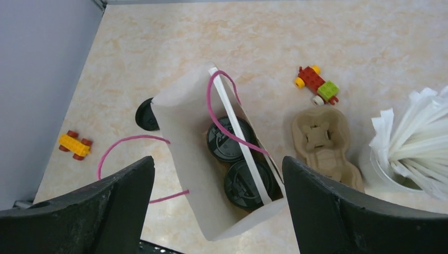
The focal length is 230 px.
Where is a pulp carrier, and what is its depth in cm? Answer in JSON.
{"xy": [322, 140], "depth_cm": 48.9}
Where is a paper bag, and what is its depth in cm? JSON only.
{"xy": [182, 153], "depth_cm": 33.8}
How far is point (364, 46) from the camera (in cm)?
55.5
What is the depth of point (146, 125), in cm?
61.7
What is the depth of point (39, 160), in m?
0.73
